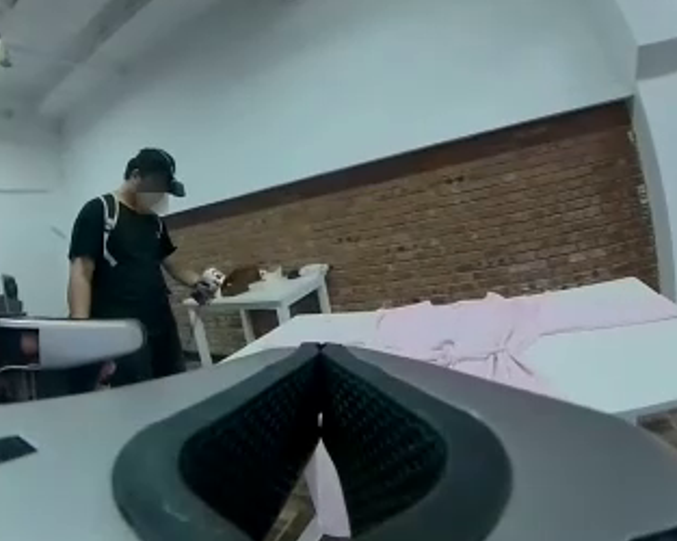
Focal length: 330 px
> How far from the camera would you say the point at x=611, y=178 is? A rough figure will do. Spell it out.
one hundred fifty-one centimetres
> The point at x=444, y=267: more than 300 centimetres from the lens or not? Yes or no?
no
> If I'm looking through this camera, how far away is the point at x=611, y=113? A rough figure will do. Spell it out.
one hundred forty-one centimetres
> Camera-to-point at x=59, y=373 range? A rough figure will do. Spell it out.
twenty centimetres
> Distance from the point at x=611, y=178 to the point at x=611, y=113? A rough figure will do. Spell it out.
thirty-seven centimetres
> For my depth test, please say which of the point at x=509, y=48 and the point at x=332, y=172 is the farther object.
the point at x=332, y=172
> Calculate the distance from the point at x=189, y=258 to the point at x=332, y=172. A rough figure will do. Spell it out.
one hundred fifty-eight centimetres
